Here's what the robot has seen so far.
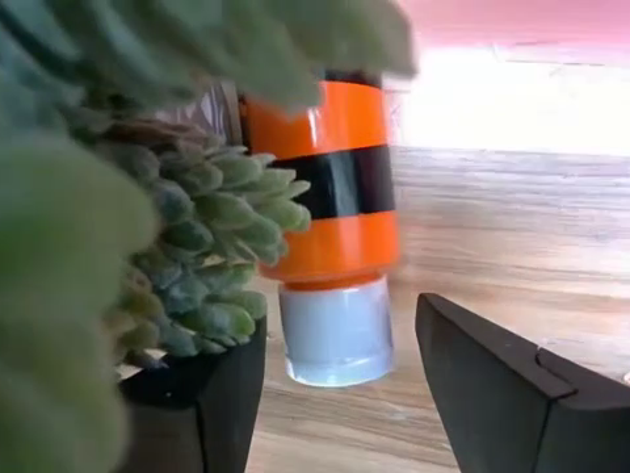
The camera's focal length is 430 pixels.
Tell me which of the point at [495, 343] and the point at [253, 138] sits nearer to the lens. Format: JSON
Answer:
{"estimate": "point at [495, 343]"}
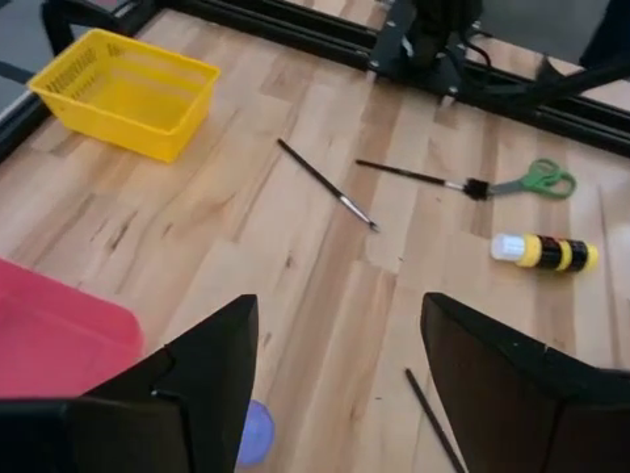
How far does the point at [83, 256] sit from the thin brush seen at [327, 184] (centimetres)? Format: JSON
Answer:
{"estimate_cm": 24.6}
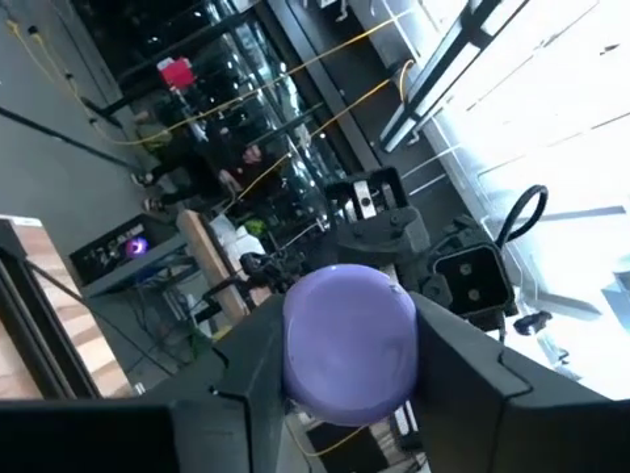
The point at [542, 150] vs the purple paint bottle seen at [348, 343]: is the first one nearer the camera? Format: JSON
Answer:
{"estimate": false}
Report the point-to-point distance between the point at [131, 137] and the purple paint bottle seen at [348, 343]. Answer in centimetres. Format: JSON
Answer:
{"estimate_cm": 534.0}
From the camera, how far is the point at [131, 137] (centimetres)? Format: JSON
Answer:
{"estimate_cm": 485.1}
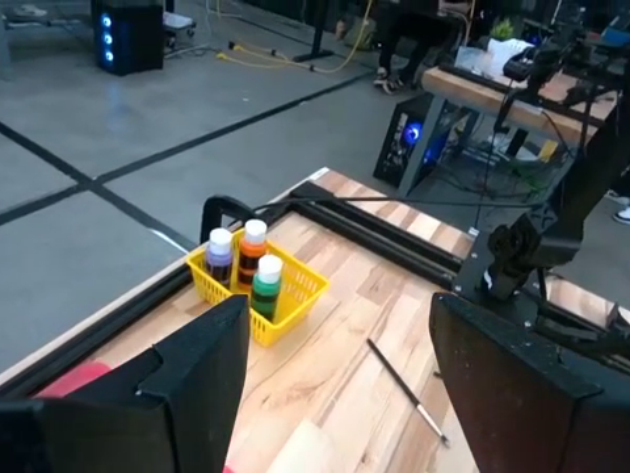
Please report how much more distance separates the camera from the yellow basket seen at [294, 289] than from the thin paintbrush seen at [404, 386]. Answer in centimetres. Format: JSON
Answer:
{"estimate_cm": 7.9}
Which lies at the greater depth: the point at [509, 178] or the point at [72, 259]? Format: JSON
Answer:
{"estimate": "point at [509, 178]"}
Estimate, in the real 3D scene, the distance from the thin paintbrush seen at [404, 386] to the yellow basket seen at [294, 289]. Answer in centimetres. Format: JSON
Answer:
{"estimate_cm": 19.0}
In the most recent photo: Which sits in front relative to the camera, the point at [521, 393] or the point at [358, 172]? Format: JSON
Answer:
{"estimate": "point at [521, 393]"}
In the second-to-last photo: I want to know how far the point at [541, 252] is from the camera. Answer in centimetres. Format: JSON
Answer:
{"estimate_cm": 402.8}
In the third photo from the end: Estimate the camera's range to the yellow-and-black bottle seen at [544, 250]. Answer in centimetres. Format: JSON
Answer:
{"estimate_cm": 41.8}
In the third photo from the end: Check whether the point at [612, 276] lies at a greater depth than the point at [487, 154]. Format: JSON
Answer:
{"estimate": false}
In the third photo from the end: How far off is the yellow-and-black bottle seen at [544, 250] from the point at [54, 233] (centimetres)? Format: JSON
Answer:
{"estimate_cm": 46.3}
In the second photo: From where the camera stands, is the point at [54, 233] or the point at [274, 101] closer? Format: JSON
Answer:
{"estimate": "point at [54, 233]"}
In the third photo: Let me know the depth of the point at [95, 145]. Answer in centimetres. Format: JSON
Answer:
{"estimate_cm": 373.2}
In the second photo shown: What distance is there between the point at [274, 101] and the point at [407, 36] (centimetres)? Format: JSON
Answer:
{"estimate_cm": 19.3}
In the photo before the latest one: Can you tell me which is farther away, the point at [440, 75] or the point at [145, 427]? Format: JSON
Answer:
{"estimate": "point at [440, 75]"}
